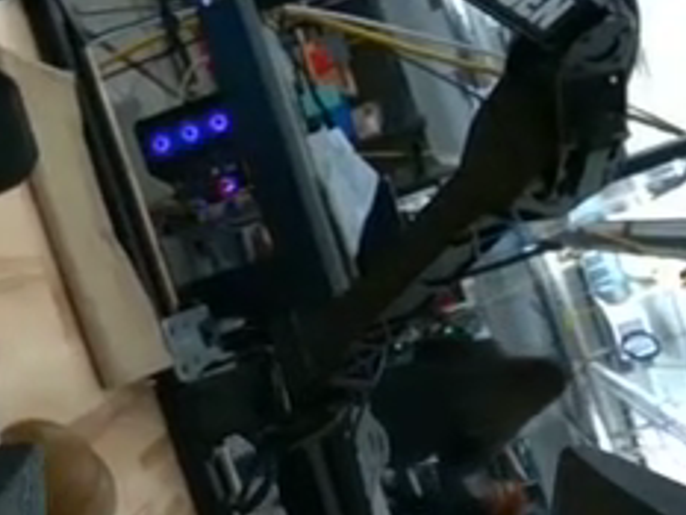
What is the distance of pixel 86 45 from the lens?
0.720 metres

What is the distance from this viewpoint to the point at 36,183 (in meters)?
0.564

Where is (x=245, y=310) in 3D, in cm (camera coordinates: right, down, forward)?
(-8.7, 4.6, 82.3)

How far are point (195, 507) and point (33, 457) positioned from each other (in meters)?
0.578

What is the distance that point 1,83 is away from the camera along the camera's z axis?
1.084ft

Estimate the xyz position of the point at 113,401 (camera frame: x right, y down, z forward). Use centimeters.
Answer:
(-14.3, 8.9, 57.2)

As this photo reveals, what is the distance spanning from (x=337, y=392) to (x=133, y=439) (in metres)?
0.170

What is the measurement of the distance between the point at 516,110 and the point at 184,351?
11.04 inches

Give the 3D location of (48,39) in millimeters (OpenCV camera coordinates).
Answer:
(-216, -159, 683)

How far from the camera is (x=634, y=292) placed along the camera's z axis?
14.276 ft

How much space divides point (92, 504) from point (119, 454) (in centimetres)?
16.6

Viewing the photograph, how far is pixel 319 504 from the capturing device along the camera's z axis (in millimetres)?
694

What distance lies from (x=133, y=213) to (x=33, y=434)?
1.079 ft

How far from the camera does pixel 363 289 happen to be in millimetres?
669

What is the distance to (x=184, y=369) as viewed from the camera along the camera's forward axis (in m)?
0.669

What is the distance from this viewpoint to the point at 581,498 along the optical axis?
10.3 centimetres

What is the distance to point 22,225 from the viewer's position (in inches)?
20.81

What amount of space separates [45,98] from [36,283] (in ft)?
0.497
